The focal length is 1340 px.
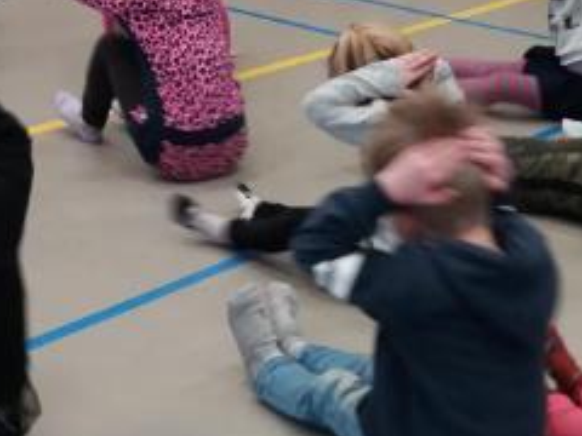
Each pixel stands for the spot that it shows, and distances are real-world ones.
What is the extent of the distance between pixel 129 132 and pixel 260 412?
5.08 ft

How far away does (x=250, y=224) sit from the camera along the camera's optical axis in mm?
3224

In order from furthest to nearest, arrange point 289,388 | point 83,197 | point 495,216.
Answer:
point 83,197, point 289,388, point 495,216

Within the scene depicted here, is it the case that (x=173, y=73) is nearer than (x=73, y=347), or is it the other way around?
(x=73, y=347)

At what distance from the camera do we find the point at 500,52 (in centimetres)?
483

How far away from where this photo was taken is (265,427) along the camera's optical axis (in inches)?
99.5

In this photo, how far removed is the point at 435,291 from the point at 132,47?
205 cm

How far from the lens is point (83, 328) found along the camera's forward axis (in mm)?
2912

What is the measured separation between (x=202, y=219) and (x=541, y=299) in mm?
1466

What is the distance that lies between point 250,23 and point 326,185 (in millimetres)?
1734

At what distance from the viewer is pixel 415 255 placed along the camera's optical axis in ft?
6.36

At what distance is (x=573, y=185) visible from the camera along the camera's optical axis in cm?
339

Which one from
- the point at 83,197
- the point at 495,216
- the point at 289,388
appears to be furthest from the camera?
the point at 83,197

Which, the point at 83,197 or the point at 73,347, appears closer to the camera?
the point at 73,347

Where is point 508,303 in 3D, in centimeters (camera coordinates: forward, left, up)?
(193, -32, -12)

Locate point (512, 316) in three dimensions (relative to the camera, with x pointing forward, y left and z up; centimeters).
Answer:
(194, -32, -14)

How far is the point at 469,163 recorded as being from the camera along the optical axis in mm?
1962

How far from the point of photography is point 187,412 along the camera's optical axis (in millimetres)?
2580

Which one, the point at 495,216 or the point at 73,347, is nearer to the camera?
the point at 495,216

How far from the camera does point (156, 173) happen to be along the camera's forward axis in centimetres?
382

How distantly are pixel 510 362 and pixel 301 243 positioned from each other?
366 mm

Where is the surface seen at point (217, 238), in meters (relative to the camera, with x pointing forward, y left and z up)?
(3.31, 0.18, -0.05)

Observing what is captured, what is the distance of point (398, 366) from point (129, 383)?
770 millimetres
